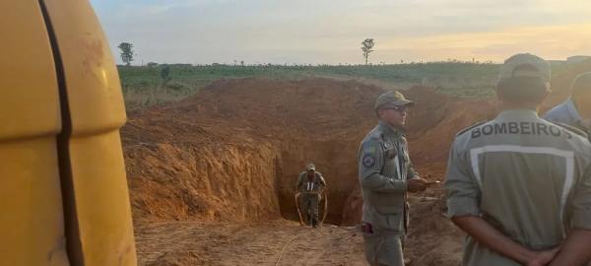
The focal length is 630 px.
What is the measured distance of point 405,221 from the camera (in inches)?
181

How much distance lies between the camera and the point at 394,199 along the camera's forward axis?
443 centimetres

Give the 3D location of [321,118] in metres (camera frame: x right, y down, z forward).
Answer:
(0.98, -0.54, 23.69)

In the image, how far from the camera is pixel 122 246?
5.02 ft

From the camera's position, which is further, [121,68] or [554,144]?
[121,68]

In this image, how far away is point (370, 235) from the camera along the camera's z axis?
4.46 m

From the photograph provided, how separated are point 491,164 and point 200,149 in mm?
11601

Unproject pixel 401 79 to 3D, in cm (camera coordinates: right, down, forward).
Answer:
(845, -428, 5009)

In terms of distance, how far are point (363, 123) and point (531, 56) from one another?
19738 millimetres

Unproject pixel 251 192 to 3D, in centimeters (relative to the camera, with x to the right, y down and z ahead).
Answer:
(-104, 142, 1496)

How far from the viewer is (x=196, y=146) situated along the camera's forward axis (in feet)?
45.5

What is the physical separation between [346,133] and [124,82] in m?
27.5

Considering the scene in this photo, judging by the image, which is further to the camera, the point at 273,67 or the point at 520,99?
the point at 273,67

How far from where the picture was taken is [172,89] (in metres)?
38.4

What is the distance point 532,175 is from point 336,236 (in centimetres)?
694

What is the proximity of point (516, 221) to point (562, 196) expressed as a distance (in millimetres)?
202

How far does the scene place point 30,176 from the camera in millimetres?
1271

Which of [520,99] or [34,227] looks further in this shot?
[520,99]

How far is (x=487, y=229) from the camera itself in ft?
8.19

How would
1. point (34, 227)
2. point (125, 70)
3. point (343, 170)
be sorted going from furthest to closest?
point (125, 70) → point (343, 170) → point (34, 227)

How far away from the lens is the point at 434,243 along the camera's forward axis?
311 inches

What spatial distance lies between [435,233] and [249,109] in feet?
51.1

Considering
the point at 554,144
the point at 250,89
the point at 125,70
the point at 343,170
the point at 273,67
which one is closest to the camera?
the point at 554,144
